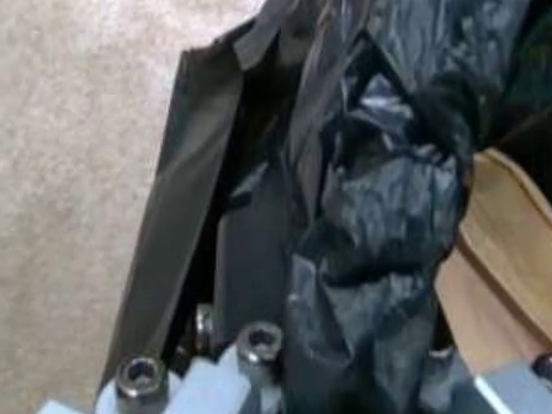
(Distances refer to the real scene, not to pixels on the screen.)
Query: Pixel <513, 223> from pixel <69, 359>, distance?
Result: About 329 millimetres
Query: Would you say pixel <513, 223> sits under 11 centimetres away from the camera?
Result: Nope
